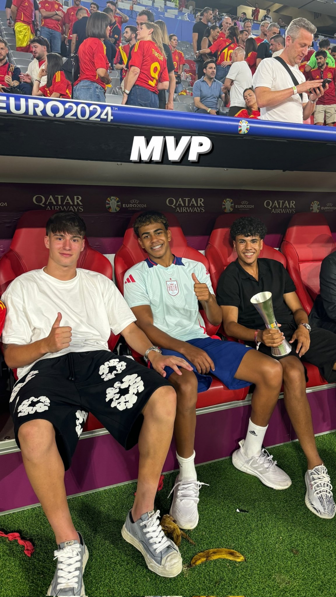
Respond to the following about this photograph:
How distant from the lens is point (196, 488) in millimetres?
1504

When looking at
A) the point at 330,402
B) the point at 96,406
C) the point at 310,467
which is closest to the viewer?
the point at 96,406

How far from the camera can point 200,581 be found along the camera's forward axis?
3.94 feet

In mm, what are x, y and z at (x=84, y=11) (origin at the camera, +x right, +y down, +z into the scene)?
(-368, -1266, 1635)

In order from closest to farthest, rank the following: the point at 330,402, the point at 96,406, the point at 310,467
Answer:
the point at 96,406
the point at 310,467
the point at 330,402

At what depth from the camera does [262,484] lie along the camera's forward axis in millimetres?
1665

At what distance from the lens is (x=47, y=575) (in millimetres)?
1209

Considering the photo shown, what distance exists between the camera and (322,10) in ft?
7.23

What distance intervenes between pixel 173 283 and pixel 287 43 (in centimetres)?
153

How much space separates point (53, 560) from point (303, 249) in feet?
7.33

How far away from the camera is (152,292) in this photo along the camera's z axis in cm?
190

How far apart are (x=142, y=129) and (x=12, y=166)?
2.73ft

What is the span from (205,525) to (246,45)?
2333 mm

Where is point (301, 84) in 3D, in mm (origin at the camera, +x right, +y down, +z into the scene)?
(759, -1217, 2102)

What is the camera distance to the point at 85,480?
157 cm

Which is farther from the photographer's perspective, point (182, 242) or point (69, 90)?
point (182, 242)

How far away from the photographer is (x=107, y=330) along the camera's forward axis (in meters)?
1.66

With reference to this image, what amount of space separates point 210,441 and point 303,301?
1.12 m

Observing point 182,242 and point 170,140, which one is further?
point 182,242

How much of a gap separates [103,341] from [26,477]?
61 cm

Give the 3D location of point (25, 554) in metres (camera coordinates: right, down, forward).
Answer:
(-0.49, 0.89, 1.28)

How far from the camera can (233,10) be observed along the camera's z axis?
201 centimetres
